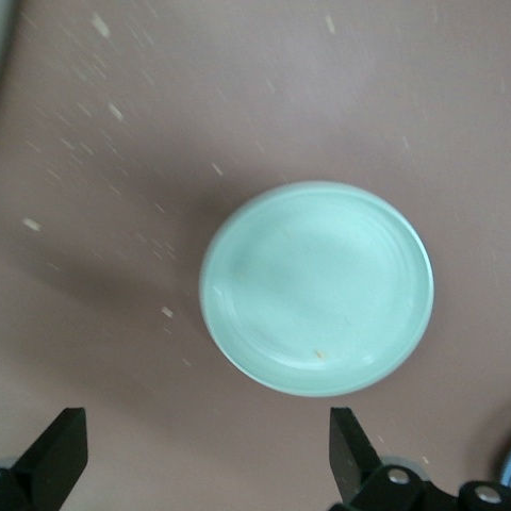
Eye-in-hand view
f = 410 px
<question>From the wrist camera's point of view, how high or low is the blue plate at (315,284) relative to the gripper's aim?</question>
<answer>Seen from the wrist camera, the blue plate at (315,284) sits off the gripper axis vertically, at 2 centimetres up.</answer>
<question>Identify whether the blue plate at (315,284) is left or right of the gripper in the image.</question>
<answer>Horizontally, the blue plate at (315,284) is offset from the gripper to the right.</answer>
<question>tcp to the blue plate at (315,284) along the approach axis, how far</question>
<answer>Moving straight along its axis, the tool tip reaches the level of the blue plate at (315,284) after 21 centimetres.</answer>
